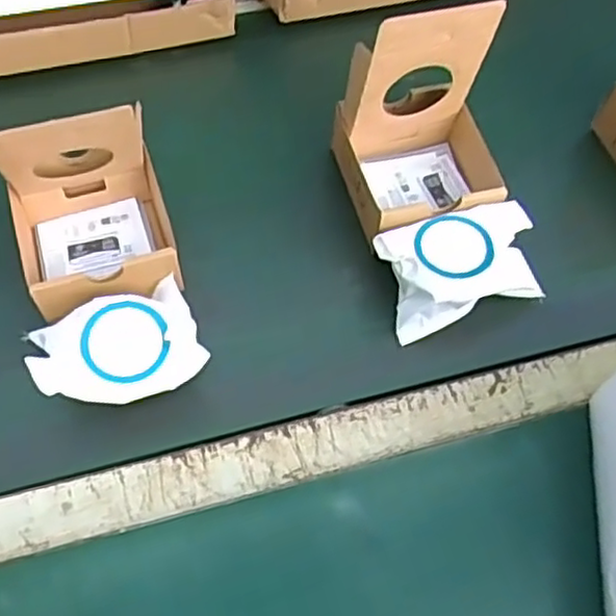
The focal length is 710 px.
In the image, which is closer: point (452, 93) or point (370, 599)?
point (370, 599)

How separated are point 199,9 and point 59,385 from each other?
35.2cm

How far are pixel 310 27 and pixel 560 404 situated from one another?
405 mm

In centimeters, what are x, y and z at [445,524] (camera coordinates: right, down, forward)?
(8.4, 13.2, 43.3)

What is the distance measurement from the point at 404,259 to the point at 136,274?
0.18 metres

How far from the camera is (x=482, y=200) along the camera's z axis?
508mm

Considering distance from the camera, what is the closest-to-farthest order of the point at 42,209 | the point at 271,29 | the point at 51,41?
the point at 42,209 → the point at 51,41 → the point at 271,29

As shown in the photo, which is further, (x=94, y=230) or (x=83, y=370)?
(x=94, y=230)

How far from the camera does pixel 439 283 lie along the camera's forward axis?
0.48m

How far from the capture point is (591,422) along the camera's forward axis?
0.46 metres

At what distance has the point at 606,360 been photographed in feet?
1.61

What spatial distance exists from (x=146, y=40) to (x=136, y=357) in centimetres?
30.6

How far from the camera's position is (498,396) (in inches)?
18.63

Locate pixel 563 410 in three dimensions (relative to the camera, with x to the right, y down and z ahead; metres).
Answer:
(0.167, 0.067, 0.468)

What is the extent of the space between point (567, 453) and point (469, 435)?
0.208ft

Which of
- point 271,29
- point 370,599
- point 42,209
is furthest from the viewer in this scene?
point 271,29

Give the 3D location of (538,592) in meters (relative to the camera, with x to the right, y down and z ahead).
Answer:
(0.135, 0.166, 0.418)

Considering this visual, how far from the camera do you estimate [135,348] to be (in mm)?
440

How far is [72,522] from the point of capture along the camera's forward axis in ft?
1.37

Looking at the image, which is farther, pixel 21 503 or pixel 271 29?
pixel 271 29

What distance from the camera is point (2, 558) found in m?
0.41

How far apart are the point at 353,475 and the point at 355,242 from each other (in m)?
0.18

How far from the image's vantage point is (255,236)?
1.820ft
